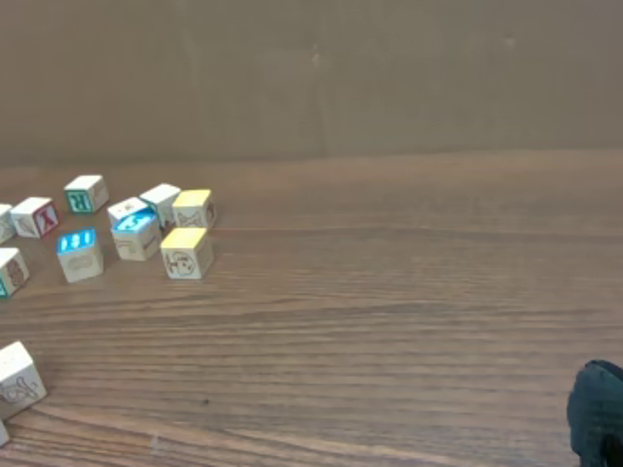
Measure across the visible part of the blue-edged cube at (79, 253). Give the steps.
Physical span ≈ 4.0 cm
Endpoints: (73, 232), (87, 277)
Span in the image = √((87 − 73)² + (277 − 232)²) = 47 px
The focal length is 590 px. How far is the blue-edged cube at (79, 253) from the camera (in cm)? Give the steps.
Depth = focal length × physical span / span in the image = 590 × 4.0 / 47 = 50.2 cm
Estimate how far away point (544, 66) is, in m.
0.568
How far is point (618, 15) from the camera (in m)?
0.531
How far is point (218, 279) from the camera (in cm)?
46.7
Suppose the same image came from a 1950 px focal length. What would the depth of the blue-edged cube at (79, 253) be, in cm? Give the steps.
Depth = focal length × physical span / span in the image = 1950 × 4.0 / 47 = 166.0 cm
